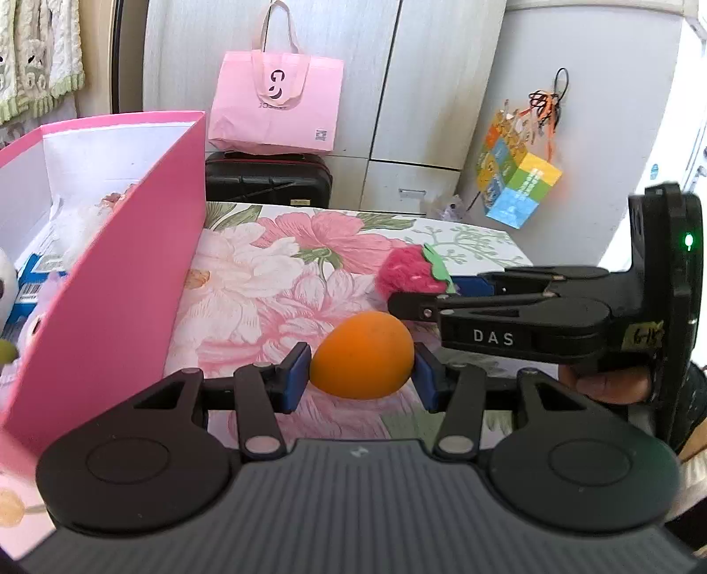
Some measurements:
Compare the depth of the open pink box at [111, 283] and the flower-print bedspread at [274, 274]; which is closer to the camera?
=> the open pink box
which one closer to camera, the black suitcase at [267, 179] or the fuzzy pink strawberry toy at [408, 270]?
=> the fuzzy pink strawberry toy
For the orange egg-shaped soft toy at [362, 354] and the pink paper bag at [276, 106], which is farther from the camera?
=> the pink paper bag
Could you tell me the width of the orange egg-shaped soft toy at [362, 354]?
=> roughly 1.6 inches
